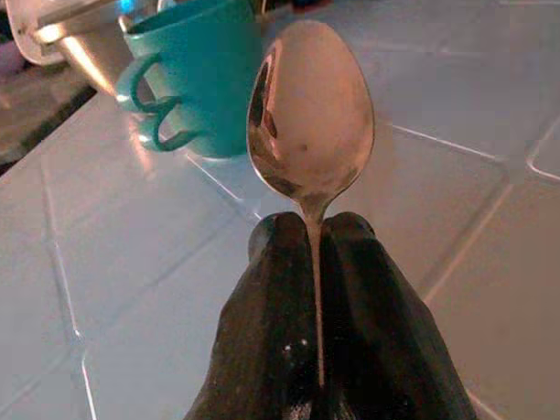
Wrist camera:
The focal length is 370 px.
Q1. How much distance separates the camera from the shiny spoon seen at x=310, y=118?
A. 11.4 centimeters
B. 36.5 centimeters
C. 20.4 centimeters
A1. A

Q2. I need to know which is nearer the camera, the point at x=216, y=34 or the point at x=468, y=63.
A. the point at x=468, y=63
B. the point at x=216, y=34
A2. B

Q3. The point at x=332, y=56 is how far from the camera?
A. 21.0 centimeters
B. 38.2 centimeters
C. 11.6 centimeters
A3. C

